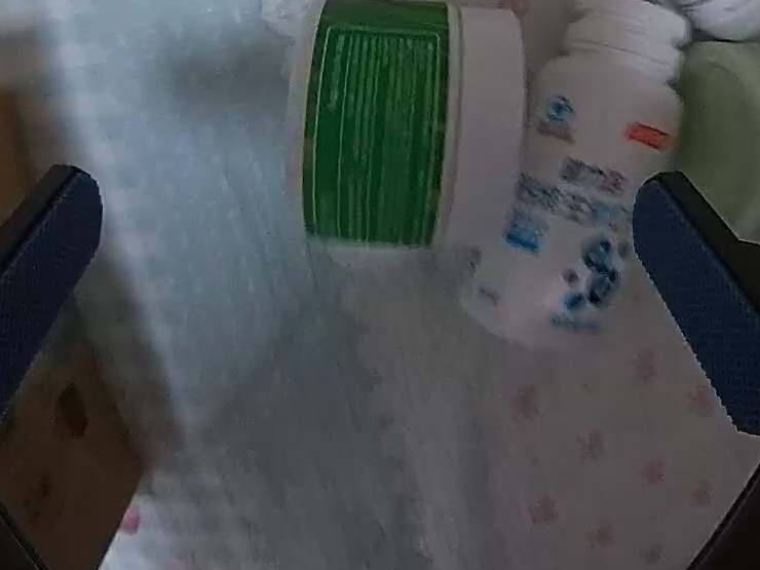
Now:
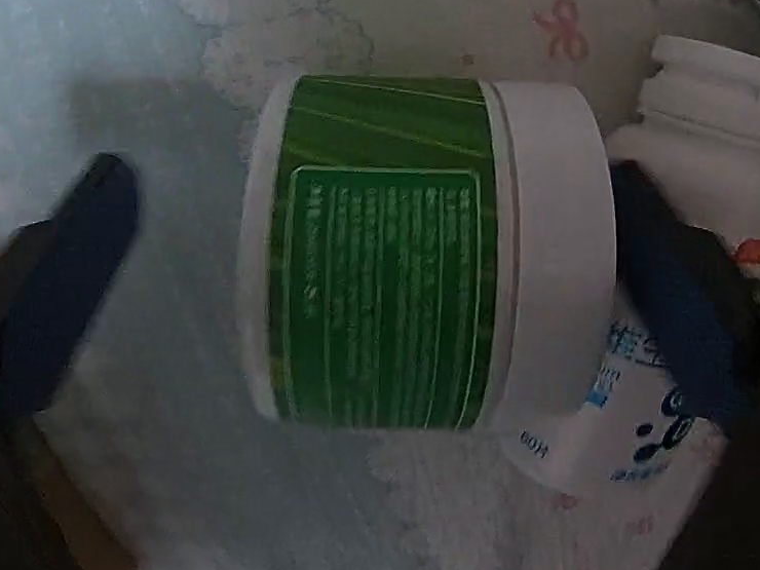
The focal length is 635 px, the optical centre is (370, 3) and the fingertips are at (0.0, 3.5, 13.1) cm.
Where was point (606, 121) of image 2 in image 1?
[536, 46]
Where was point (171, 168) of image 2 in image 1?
[231, 77]
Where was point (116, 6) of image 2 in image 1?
out of view
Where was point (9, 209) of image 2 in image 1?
[96, 112]
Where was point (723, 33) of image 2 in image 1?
out of view
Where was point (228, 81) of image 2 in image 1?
[278, 18]
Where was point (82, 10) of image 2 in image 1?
out of view
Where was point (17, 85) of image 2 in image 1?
[120, 16]
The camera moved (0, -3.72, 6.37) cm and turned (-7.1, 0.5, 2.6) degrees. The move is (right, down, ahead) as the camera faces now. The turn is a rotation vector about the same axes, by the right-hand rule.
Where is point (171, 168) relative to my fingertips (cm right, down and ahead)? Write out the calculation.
Same point in image 1: (231, 77)
Lens distortion: noticeable, but triangulation still works here
Without the rotation = (231, 77) rotated by (7.1, -0.5, -2.6) degrees = (228, 4)
Parallax in y = 4 − 168 = -164 px
Pixels from centre = 4 − 3 = 1 px
Depth = (focal length × move down − pixels from centre × move ahead) ÷ parallax = (635 × (-3.72) − 1 × 6.37) ÷ (-164) = (-2362.2 − 6.37) ÷ (-164) = -2368.57 ÷ (-164) = 14.4 cm
Right of the camera ≈ -4.8 cm
Down from the camera ≈ 4.0 cm
From the fingertips = (right, down, depth) − fingertips = (-4.8, 4.0, 14.4) − (0.0, 3.5, 13.1) = (-4.8, 0.5, 1.3) cm
Between the fingers? maybe
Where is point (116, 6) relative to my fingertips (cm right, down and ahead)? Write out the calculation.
Same point in image 1: out of view, so can't triangulate
Depth by eye ≈ 13.6 cm
Right of the camera ≈ -5.8 cm
Down from the camera ≈ 0.1 cm
From the fingertips = (right, down, depth) − fingertips = (-5.8, 0.1, 13.6) − (0.0, 3.5, 13.1) = (-5.8, -3.4, 0.5) cm
Between the fingers? no
